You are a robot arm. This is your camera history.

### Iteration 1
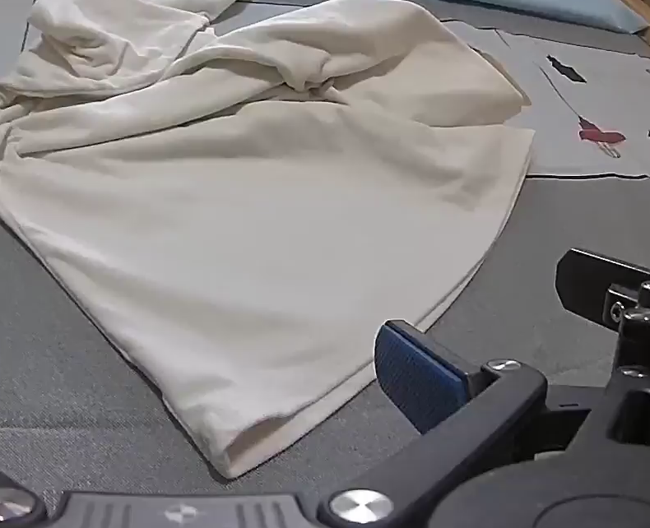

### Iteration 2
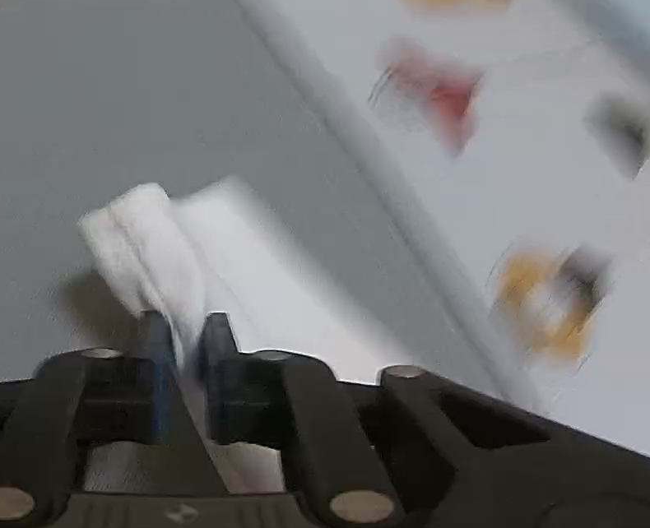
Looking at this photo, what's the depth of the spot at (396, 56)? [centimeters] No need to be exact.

32cm or so.

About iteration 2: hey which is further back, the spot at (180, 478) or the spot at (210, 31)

The spot at (210, 31) is the more distant one.

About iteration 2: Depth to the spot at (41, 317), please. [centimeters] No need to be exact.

Maybe 18cm.

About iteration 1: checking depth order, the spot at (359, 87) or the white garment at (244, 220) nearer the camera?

The white garment at (244, 220) is closer.

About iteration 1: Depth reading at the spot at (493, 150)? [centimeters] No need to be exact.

Its depth is about 50cm.

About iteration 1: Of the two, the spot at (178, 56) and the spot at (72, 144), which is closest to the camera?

That would be the spot at (72, 144).

